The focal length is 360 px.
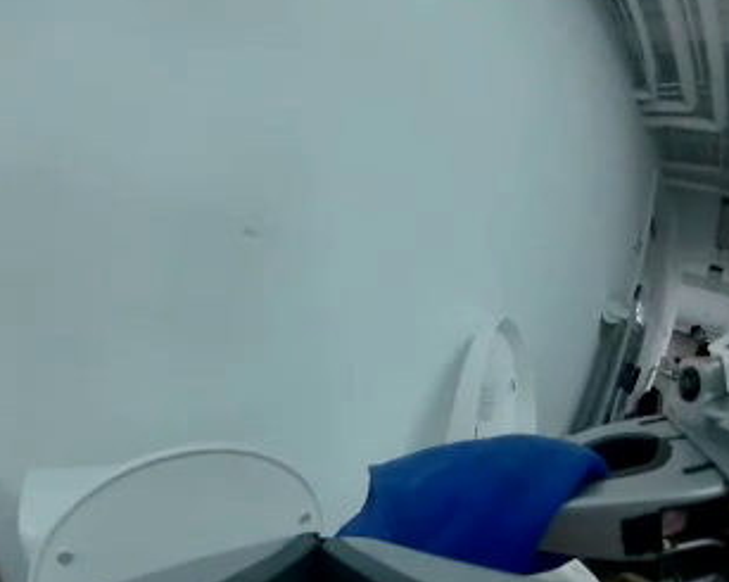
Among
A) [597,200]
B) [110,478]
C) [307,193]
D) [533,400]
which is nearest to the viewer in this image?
[110,478]

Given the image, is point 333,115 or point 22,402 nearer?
point 22,402

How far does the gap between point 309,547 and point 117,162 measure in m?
0.526

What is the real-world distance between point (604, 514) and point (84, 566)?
1.387 ft

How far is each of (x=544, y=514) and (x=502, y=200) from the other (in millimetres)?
1016

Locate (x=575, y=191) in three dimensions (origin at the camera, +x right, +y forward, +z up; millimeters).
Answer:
(853, 1400, 421)

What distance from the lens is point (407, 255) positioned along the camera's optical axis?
802mm

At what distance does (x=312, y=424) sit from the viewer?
27.32 inches

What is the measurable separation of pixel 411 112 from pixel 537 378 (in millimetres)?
1193

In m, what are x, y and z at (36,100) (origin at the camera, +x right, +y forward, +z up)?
(-0.400, 0.334, 0.270)

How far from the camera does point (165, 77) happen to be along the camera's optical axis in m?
0.441

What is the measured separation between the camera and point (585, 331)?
71.06 inches

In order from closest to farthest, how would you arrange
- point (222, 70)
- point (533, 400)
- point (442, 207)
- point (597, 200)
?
point (222, 70)
point (442, 207)
point (533, 400)
point (597, 200)

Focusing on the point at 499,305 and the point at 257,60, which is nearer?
the point at 257,60

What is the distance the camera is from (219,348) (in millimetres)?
545

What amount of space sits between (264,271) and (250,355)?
145 millimetres

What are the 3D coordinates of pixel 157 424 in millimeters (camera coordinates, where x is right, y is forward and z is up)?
(-329, 484, -206)

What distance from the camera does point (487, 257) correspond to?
1021 millimetres

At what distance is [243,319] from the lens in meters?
0.568

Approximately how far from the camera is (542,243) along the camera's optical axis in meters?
1.252

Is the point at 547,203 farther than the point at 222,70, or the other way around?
the point at 547,203

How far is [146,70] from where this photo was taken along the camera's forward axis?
422mm

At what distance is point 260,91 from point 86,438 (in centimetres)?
60.9
